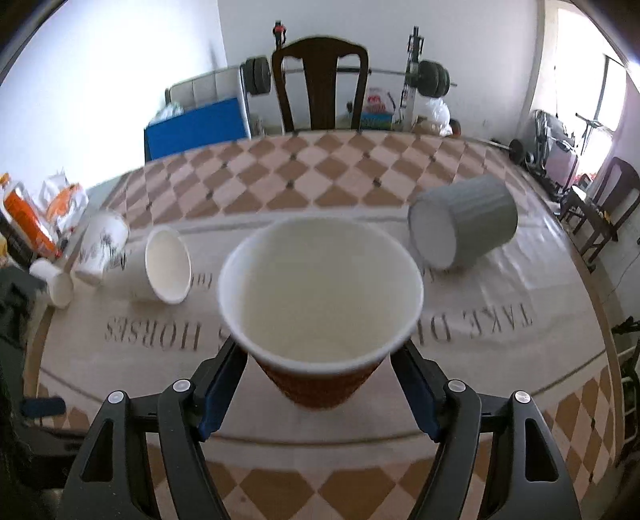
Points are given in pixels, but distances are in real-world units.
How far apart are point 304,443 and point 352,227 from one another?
0.16 metres

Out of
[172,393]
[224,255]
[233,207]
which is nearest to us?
[172,393]

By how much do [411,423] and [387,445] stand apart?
25 mm

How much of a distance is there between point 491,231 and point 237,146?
44.2 cm

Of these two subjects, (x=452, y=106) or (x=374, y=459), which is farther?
(x=452, y=106)

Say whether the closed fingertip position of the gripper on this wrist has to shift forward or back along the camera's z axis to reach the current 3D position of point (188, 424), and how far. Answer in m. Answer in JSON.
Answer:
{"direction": "back", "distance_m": 0.073}

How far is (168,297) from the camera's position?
202mm

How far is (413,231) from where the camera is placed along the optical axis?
0.24 m

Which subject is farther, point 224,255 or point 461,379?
point 224,255

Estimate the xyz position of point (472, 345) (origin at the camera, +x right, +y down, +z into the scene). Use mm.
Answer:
(142, 68, 188)

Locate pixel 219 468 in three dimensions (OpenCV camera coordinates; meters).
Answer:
(-0.078, 0.156, 0.137)

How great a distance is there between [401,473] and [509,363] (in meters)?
0.14

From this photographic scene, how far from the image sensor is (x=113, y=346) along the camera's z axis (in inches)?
7.70

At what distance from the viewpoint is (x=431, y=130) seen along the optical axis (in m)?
1.54

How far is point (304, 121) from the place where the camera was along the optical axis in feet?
6.26

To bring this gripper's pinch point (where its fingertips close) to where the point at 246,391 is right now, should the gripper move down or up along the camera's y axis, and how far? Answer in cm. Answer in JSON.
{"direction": "down", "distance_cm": 6.0}

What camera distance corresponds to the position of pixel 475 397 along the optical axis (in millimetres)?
62

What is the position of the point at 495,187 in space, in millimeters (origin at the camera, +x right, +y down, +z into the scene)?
(179, -86, 191)

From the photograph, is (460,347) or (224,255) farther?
(224,255)

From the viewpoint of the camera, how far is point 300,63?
1.39 meters

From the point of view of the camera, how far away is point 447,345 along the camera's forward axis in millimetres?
191

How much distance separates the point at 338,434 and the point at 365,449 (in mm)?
25

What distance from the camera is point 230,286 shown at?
0.10m

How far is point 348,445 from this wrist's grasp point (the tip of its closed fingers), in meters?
0.10

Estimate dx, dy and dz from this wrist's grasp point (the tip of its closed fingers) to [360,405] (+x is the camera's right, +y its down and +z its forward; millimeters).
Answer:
(32, 66, 40)

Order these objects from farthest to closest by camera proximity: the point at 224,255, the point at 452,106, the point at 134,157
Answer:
the point at 452,106
the point at 134,157
the point at 224,255

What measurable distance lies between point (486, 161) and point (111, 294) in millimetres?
646
